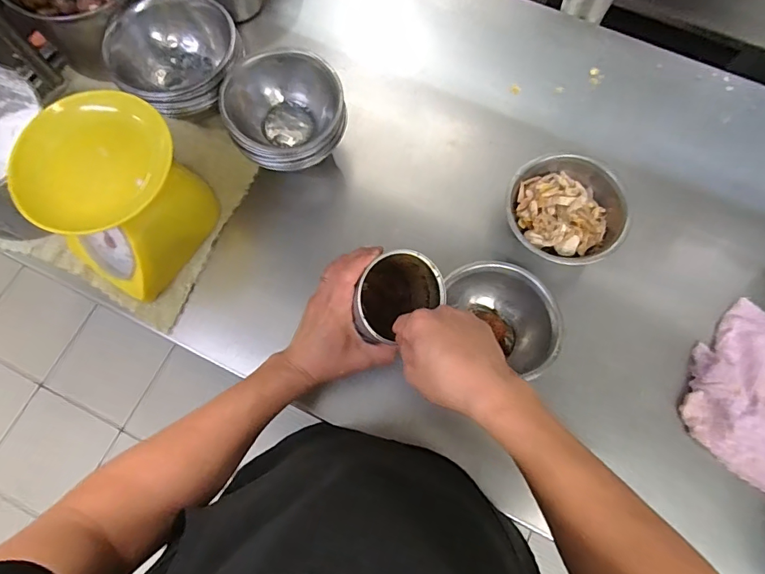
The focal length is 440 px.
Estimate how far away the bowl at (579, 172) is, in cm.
59.6
